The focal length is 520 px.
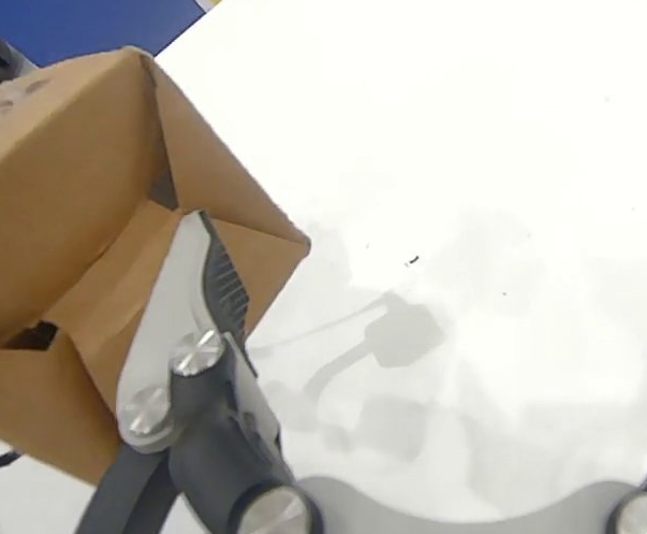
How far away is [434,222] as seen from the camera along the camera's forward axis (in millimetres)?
402

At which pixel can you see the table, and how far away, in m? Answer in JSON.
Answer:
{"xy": [593, 69], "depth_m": 0.389}

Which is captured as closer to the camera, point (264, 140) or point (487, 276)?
point (487, 276)

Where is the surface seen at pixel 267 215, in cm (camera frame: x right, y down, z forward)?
(-1.5, -1.6, 16.3)

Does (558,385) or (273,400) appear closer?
(558,385)

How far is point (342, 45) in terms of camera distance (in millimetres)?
540

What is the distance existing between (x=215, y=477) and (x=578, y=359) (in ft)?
0.973

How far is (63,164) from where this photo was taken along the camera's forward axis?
0.407ft

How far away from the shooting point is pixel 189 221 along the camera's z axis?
0.395 feet

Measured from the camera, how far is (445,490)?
0.325m

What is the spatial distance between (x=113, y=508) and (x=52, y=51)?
1567 mm

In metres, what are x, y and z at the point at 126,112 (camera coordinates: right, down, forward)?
(-0.045, -0.036, 0.129)

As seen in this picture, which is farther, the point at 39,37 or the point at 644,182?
the point at 39,37

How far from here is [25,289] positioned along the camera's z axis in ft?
0.426

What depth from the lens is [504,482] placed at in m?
0.310

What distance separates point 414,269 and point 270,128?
232mm

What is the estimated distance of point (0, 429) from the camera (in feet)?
0.429

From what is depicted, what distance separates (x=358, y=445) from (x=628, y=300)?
204 mm
